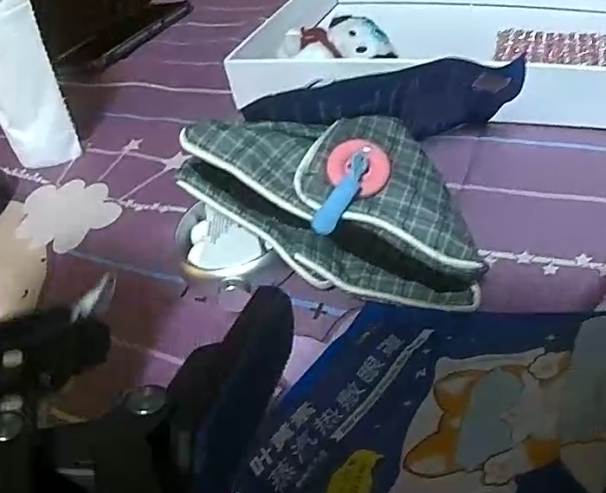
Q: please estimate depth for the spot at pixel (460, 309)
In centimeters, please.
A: I'd estimate 19.9 cm.
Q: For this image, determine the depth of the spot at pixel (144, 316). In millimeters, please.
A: I'd estimate 244 mm.
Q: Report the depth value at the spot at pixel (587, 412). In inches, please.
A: Estimated at 4.3 in.
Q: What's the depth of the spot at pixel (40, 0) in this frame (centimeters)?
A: That's 104.0 cm.
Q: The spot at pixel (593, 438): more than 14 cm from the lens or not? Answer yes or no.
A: no
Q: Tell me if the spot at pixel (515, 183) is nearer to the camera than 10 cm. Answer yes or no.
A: no
